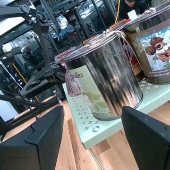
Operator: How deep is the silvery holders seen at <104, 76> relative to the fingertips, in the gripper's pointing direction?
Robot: Approximately 2.8 in.
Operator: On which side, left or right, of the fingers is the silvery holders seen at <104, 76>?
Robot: Confirmed: right.
